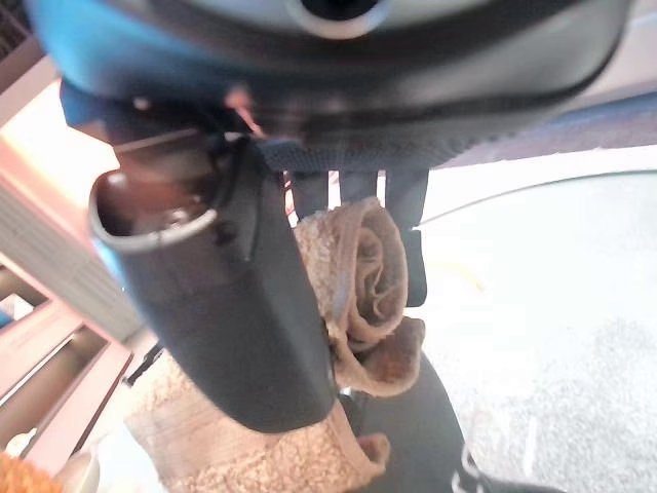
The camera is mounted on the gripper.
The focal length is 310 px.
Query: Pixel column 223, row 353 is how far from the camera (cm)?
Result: ~7.5 cm.
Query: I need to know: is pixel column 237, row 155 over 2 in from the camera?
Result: Yes.
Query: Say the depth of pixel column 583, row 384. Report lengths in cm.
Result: ~42.4 cm.
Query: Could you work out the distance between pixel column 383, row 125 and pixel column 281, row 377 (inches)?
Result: ~2.6 in.
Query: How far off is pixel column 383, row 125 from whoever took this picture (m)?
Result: ~0.061 m.
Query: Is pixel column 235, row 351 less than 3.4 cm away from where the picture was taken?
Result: No.
